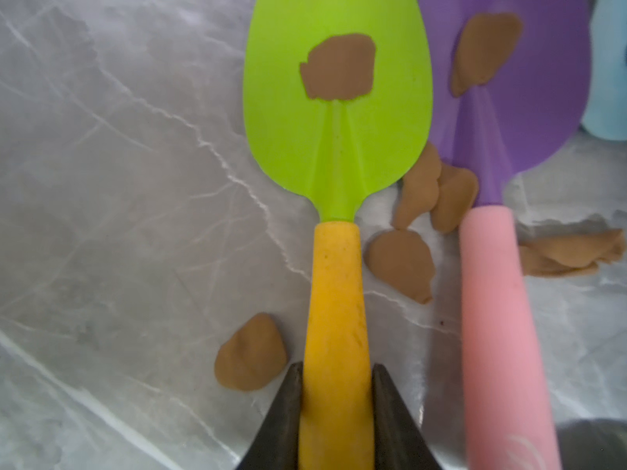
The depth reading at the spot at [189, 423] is 111 millimeters.
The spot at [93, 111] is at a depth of 121 millimeters.
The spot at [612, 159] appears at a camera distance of 94 millimeters.
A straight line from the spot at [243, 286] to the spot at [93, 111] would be 96 millimeters long.
